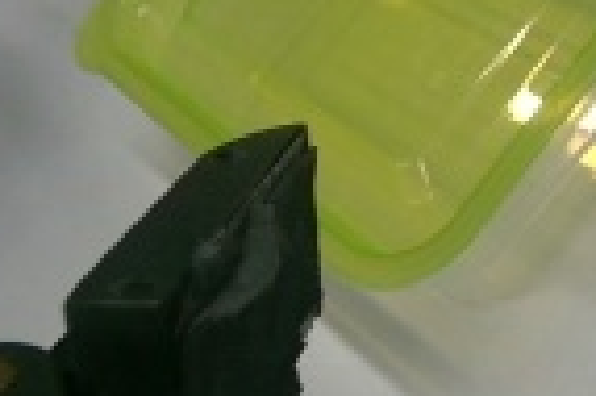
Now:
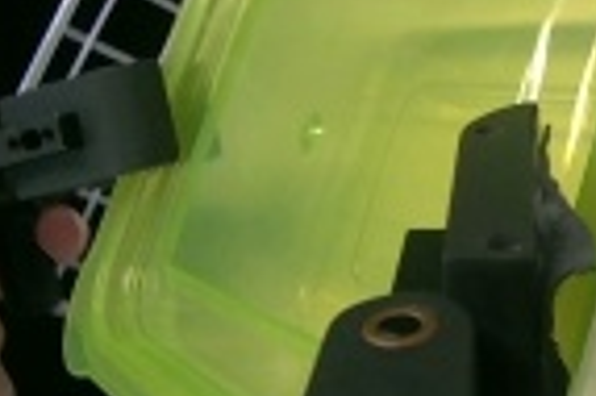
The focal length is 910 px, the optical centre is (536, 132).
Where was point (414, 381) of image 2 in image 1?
on the gripper
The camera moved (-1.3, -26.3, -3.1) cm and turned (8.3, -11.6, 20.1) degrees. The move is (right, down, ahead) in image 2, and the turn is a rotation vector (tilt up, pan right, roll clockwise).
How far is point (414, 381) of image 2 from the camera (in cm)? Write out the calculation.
Match in image 1: it moves with the camera, so can't triangulate
Depth by eye ≈ 6.2 cm
